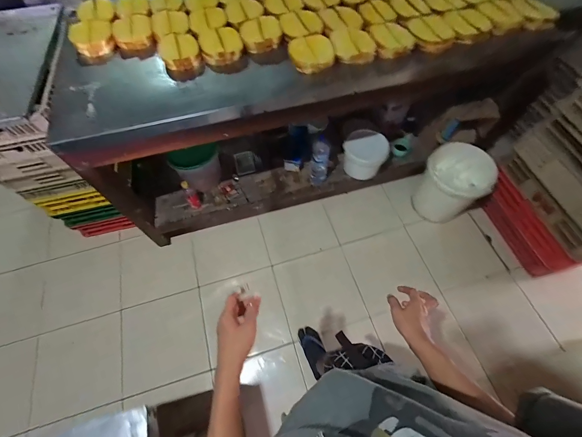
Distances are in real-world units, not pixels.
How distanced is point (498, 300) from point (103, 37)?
219.5 cm

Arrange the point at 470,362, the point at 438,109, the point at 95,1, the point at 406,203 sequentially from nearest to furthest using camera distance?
the point at 95,1 → the point at 470,362 → the point at 438,109 → the point at 406,203

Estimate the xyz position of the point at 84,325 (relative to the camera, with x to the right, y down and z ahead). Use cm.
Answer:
(-106.0, 54.7, 145.7)

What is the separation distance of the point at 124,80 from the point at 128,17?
0.338 m

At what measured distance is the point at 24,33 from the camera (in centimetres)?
129.7

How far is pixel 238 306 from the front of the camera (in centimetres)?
53.2

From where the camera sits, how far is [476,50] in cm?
110.2

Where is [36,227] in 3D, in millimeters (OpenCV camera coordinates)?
(-1450, 51, 1610)

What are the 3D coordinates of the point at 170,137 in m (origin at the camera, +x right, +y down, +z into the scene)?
(-0.522, -0.352, 1.224)

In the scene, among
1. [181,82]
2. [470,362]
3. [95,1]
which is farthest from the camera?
[470,362]

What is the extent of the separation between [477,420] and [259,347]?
4.067 feet

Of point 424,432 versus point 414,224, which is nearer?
point 424,432

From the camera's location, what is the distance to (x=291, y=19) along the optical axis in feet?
3.518

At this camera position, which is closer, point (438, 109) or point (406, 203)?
point (438, 109)

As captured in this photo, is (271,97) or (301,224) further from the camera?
(301,224)

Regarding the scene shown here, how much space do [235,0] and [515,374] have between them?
2201mm

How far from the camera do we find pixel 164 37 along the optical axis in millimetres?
1052

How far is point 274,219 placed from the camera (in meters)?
1.693

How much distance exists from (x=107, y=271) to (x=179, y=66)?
1.192m

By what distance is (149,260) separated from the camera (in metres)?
1.608

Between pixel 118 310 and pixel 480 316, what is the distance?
195.0 centimetres

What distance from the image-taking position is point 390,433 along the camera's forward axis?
0.278 m

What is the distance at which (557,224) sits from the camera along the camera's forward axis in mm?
1281
